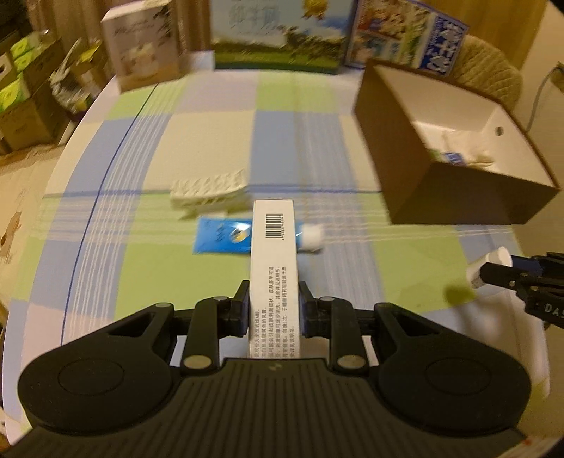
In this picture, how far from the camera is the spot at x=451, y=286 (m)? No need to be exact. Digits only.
0.27
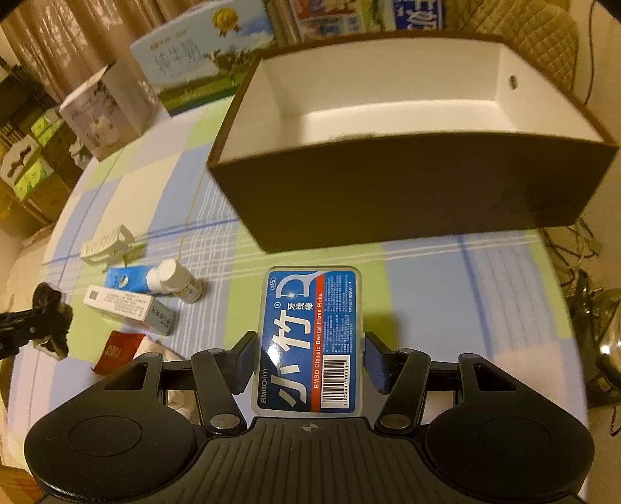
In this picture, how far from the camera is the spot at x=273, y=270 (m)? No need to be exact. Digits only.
0.14
